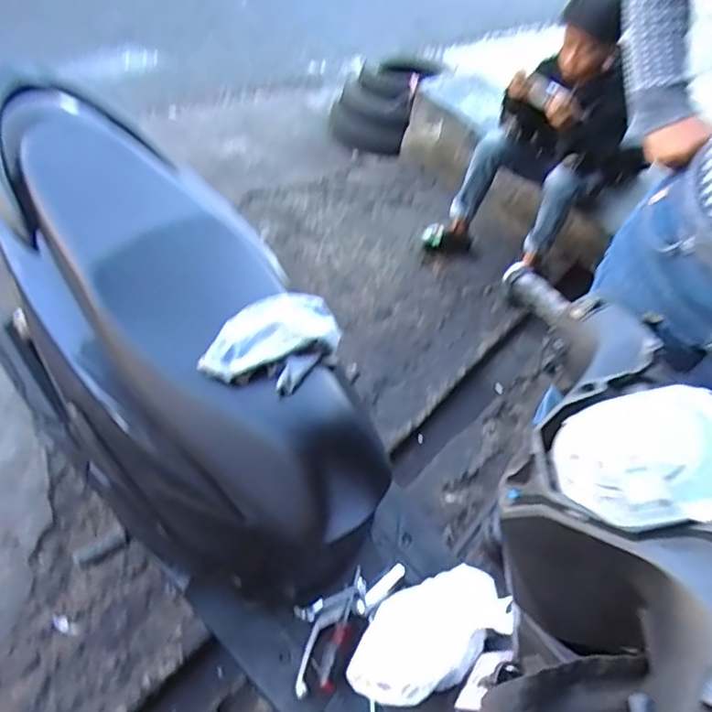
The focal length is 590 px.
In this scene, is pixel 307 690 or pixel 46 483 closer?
pixel 307 690

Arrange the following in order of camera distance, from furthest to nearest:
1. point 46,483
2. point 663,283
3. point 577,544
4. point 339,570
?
1. point 46,483
2. point 339,570
3. point 663,283
4. point 577,544

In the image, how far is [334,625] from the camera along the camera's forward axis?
0.940 m

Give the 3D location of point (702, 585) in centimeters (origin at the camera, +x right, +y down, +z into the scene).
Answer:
(18.5, 12.2, 31.4)

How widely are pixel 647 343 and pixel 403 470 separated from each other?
1.074 meters

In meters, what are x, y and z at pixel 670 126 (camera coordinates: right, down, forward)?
(0.411, -0.300, 0.771)

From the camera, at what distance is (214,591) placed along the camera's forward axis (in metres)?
0.923

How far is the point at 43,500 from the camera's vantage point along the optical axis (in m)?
1.371

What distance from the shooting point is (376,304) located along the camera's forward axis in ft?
6.189

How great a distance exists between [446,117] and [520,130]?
0.527 metres

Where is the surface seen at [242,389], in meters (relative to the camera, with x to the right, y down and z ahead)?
(-0.143, 0.042, 0.739)

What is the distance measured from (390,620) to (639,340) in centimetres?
53.0

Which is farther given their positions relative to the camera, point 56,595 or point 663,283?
point 56,595

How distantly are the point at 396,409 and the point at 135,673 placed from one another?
84.7 centimetres

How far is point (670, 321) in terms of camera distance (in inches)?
31.11

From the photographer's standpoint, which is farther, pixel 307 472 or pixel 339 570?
pixel 339 570

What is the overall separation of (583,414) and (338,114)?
97.06 inches

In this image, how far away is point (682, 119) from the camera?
2.504 feet

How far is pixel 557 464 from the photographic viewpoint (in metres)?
0.416

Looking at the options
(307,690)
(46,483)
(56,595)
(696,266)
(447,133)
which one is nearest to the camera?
(696,266)

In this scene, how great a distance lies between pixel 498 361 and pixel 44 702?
1.395 m

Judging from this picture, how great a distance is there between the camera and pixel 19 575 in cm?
124.8

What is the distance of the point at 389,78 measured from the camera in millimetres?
2532
